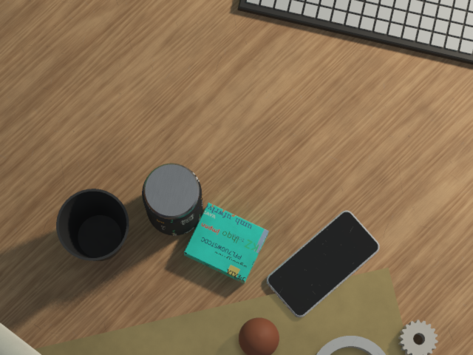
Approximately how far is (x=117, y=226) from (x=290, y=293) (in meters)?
0.24

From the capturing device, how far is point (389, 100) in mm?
1796

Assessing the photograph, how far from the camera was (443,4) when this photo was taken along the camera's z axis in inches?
71.04

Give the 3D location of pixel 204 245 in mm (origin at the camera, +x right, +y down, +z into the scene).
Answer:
(-40, 85, 1730)

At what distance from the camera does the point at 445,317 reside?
68.62 inches

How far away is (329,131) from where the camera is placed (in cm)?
178.8

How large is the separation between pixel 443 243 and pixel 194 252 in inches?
12.56

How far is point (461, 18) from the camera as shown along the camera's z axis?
180.1 centimetres

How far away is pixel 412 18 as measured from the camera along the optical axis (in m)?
1.80

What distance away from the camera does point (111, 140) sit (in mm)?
1782

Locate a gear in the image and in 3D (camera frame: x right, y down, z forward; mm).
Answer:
(419,330), at (228, 191, 1716)

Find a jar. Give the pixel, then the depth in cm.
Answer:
(173, 199), 163.7 cm

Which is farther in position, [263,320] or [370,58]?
[370,58]

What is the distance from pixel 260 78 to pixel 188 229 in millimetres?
225

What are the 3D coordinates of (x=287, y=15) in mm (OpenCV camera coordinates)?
(67, -212, 1802)

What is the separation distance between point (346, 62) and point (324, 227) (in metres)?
0.22

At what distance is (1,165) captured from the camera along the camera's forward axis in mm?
1774
